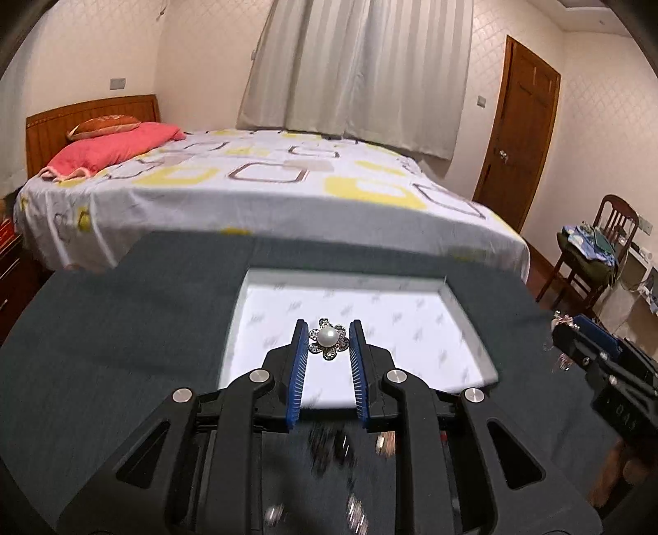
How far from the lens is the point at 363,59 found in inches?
53.32

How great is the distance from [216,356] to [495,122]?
8.054 feet

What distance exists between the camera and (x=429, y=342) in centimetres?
32.3

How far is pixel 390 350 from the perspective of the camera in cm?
30.7

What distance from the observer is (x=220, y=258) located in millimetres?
435

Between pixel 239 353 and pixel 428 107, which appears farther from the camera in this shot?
pixel 428 107

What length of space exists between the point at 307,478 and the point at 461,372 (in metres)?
0.230

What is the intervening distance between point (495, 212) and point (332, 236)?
88.48 inches

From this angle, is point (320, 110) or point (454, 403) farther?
point (320, 110)

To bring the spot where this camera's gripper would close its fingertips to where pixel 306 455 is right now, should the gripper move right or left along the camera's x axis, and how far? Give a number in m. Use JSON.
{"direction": "left", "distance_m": 0.020}

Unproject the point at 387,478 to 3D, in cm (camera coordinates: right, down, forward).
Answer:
(5.5, 19.9, 17.1)

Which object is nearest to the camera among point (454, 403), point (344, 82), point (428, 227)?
point (454, 403)

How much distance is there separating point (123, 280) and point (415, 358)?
18.21 inches

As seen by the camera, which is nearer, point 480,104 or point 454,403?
point 454,403

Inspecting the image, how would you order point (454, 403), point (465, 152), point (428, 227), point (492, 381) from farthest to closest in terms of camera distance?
point (465, 152)
point (428, 227)
point (492, 381)
point (454, 403)

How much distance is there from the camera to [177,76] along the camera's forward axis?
4.379 ft

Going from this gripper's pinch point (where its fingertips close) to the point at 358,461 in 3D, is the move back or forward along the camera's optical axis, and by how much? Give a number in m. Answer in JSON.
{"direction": "forward", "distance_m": 0.055}

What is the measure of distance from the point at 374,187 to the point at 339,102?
4.087 ft

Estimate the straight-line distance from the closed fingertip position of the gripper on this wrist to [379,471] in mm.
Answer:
172

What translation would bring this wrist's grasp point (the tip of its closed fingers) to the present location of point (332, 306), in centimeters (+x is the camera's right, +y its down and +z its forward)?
(0.5, 2.3, 22.8)

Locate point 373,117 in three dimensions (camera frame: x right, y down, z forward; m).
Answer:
(0.316, -1.062, 1.572)

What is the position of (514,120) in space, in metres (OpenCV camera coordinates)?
(1.644, -1.294, 1.522)

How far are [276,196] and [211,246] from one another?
0.180m

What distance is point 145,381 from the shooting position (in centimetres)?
20.6

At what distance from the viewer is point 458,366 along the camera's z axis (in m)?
0.290

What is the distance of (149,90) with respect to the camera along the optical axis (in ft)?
4.297

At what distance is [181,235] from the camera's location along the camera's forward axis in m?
0.503
